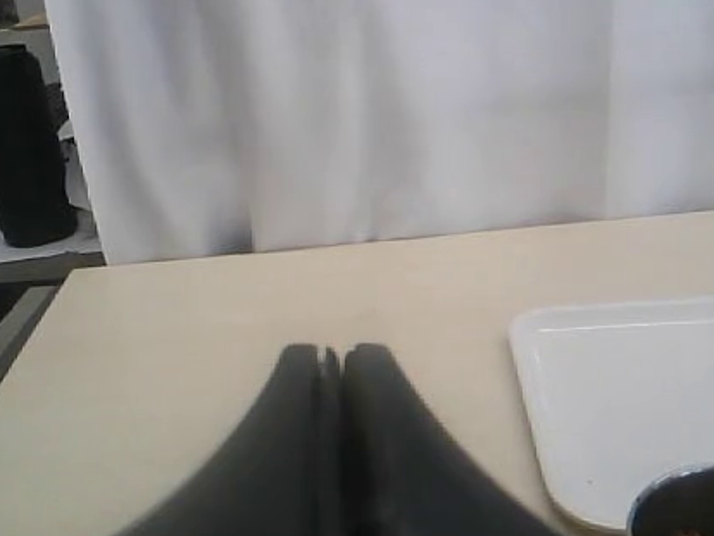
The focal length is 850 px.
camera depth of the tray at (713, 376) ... 53.4 centimetres
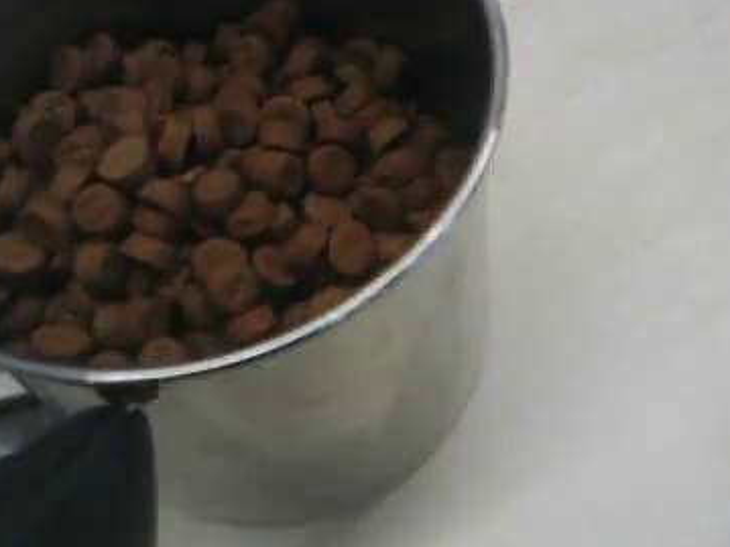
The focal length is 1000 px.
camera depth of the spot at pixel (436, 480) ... 18.4 centimetres
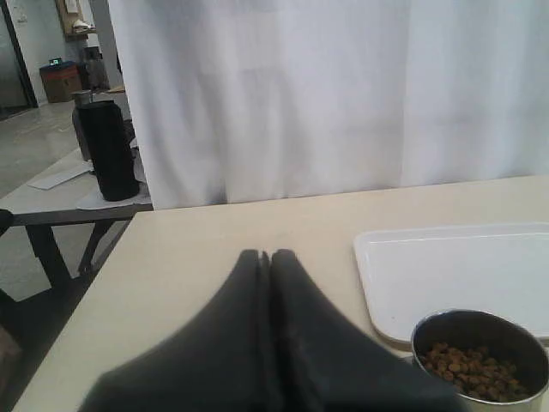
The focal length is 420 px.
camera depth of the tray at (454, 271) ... 51.7 centimetres
